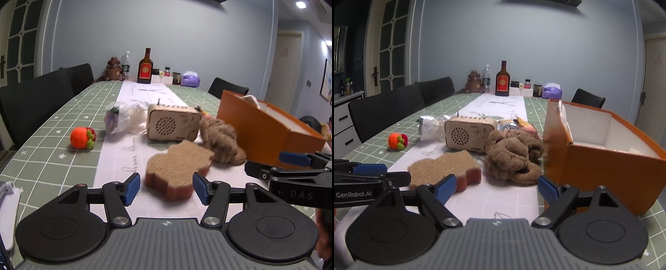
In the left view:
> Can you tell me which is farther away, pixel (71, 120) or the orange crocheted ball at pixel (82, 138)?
pixel (71, 120)
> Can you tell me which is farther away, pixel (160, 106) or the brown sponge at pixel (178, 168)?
pixel (160, 106)
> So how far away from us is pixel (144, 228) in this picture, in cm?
~5.5 cm
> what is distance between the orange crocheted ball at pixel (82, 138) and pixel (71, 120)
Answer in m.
~0.161 m
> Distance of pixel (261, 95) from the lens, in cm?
~142.8 cm
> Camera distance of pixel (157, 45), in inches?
~40.5 in
